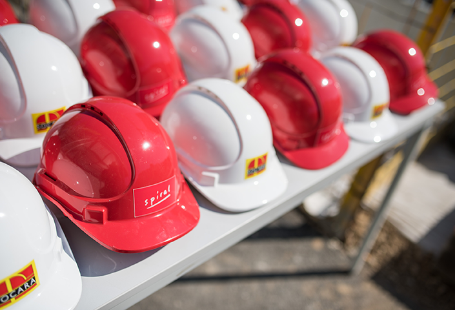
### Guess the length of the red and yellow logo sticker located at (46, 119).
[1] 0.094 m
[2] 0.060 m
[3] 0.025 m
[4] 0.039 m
2

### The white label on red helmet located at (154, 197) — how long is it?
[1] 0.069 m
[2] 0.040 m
1

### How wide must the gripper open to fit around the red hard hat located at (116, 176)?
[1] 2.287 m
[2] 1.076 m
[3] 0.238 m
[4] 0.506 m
3

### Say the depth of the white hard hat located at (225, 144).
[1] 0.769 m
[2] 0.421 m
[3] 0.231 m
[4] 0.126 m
1

